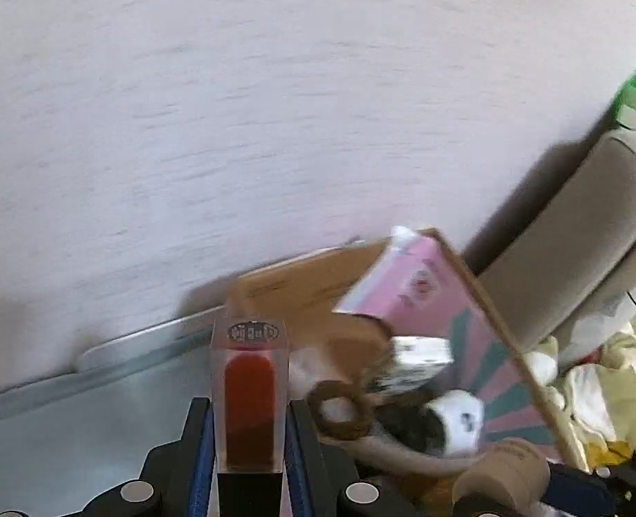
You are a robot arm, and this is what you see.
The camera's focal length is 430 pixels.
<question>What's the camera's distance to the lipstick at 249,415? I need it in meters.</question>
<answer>Close to 0.104 m.</answer>
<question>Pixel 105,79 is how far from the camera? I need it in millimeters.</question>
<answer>About 157 mm from the camera.</answer>
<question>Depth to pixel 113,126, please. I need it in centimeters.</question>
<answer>It's 17.8 cm away.</answer>
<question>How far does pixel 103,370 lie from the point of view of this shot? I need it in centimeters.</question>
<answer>Somewhere near 28.8 cm.</answer>
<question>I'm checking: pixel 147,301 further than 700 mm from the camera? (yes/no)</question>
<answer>No.</answer>
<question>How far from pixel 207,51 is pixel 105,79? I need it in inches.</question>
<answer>Around 1.9 in, point to point.</answer>
